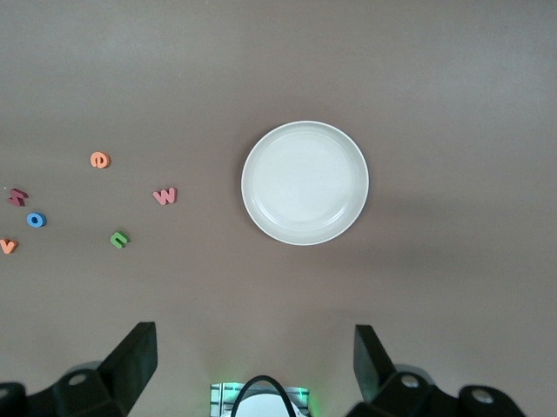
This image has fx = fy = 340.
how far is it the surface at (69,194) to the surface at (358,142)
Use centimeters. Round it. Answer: 48
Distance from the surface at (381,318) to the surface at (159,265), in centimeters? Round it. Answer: 41
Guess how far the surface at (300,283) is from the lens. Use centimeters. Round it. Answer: 60
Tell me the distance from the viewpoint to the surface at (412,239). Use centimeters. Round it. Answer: 57
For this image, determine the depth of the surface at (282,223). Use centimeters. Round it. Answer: 56
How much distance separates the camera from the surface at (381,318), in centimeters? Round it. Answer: 62
